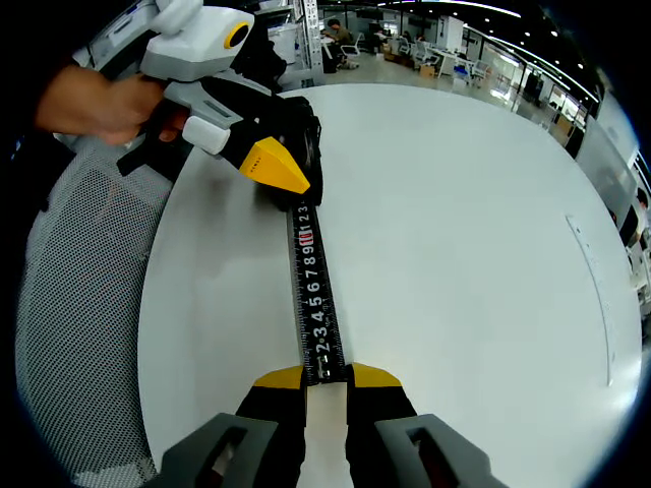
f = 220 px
Operator: Distance of the spot at pixel 472,270 from camera < 24cm? Write 1 for yes and 0 for no.
Robot: 1
Operator: Distance of the spot at pixel 319,343 from camera < 30cm? Write 1 for yes and 0 for no.
Robot: 1
Operator: Distance of the spot at pixel 445,225 from camera < 8.5cm? Write 1 for yes and 0 for no.
Robot: 0
Operator: Distance of the spot at pixel 292,327 from camera < 34cm? Write 1 for yes and 0 for no.
Robot: 1
